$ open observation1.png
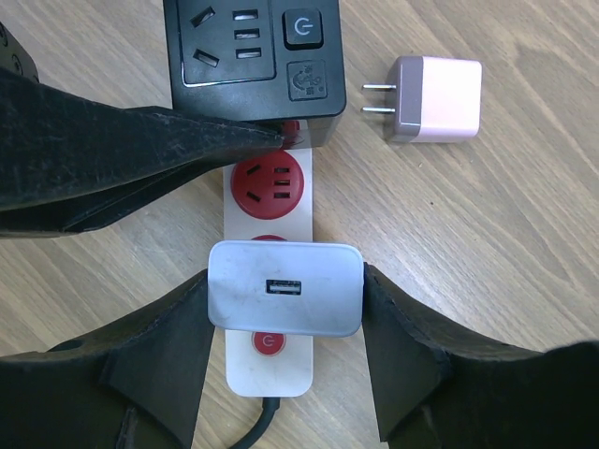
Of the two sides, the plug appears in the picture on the right.
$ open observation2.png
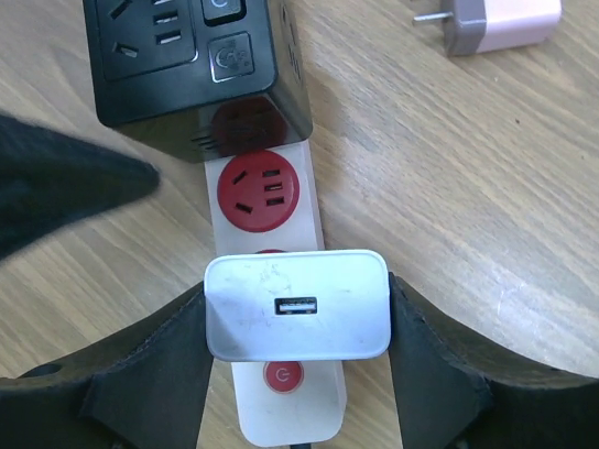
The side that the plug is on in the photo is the right.
